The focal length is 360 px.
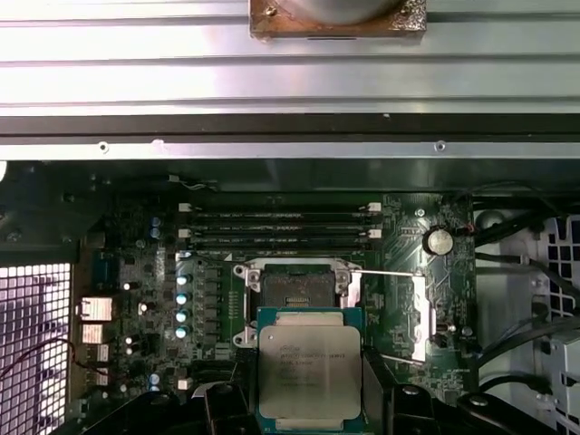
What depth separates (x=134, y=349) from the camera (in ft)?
0.92

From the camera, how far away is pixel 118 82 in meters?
0.32

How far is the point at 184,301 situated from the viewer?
0.28 meters

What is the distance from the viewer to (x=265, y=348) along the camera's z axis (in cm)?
15.2

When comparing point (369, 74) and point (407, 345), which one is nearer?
point (407, 345)

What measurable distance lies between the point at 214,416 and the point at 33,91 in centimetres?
35.6

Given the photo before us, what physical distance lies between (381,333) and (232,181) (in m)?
0.17

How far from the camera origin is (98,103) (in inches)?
12.69

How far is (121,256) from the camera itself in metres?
0.29

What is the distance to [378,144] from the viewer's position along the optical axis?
0.474ft

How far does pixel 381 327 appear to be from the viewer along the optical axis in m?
0.29

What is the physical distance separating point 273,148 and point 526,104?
28.3 cm

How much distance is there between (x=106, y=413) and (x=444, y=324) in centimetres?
26.8

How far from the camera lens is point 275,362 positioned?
0.15m

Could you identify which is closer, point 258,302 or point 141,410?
point 141,410

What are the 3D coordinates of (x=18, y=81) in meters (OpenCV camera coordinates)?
(-0.246, -0.128, 0.325)

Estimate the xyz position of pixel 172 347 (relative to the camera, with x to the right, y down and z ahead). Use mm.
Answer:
(-93, 101, 288)

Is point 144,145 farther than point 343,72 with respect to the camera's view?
No

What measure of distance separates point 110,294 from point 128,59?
0.689 ft

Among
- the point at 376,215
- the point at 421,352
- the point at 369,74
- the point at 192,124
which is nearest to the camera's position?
the point at 192,124

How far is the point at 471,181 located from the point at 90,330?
0.30 meters

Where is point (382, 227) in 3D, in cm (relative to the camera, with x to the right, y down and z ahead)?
(7.6, 0.5, 29.1)

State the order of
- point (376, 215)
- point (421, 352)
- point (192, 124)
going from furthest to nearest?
point (376, 215), point (421, 352), point (192, 124)
